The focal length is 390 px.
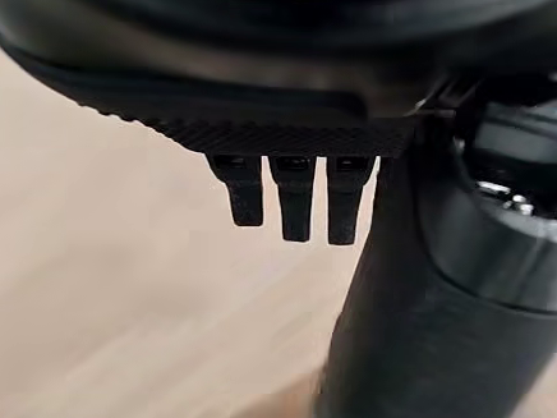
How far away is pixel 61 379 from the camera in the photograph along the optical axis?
48.3 cm

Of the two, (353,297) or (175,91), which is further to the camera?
(353,297)

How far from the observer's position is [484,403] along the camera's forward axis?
7.5 centimetres

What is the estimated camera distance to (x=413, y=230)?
6.9 cm

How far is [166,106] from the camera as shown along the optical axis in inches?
2.56

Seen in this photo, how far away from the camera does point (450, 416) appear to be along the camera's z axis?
0.080 m

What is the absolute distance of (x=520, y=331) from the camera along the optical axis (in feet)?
0.210

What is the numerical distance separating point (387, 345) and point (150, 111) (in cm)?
6.3

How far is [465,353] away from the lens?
0.231ft

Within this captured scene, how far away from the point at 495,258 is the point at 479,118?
2.3cm

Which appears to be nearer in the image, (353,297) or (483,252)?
(483,252)

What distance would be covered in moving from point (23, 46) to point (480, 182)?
72 millimetres

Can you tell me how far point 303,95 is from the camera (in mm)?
58

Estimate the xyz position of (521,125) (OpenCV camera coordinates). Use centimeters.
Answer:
(3.9, -1.3, 5.8)

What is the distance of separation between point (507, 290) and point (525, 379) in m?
0.025

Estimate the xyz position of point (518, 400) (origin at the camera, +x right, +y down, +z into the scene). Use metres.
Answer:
(0.051, 0.041, 0.075)

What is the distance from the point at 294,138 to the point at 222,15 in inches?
1.35

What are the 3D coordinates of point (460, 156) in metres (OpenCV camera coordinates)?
(0.030, -0.009, 0.061)

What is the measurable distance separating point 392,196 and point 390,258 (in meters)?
0.013

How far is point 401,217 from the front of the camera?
72 mm
